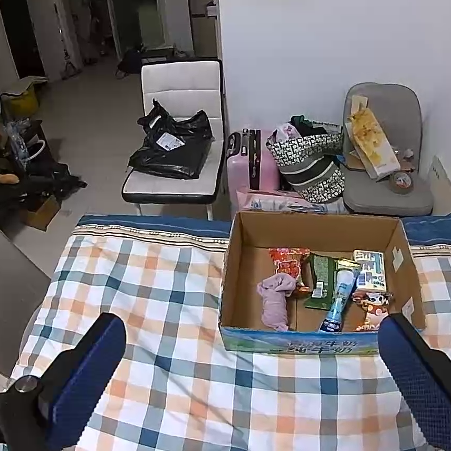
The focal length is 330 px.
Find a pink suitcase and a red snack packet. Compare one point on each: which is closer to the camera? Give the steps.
Pink suitcase: at (251, 169), depth ≈ 136.0 cm
Red snack packet: at (287, 259), depth ≈ 63.3 cm
Comparison: 63.3 < 136.0
Closer to the camera: red snack packet
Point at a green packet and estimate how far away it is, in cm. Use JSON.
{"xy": [322, 266], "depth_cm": 61.6}
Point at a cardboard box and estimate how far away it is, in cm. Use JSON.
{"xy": [257, 230], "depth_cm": 65.5}
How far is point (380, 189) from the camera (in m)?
1.27
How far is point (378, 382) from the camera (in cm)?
47.1
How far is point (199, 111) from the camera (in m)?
1.44
